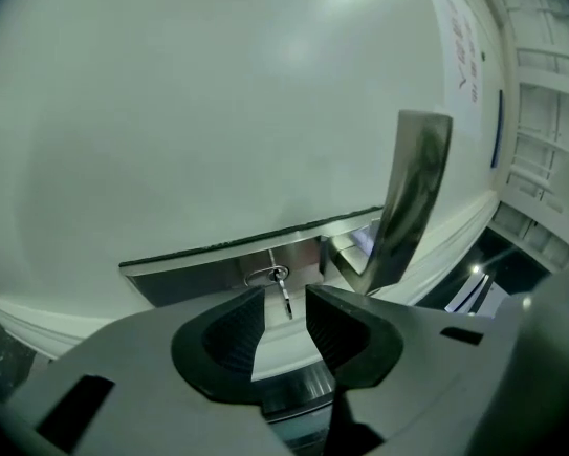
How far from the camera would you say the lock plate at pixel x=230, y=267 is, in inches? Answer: 4.8 in
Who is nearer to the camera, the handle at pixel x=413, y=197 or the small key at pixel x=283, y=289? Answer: The handle
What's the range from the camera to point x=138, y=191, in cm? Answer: 8.0 cm
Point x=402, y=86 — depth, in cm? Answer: 8.8 cm
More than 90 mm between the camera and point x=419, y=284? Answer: Yes
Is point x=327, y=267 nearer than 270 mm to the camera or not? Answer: Yes
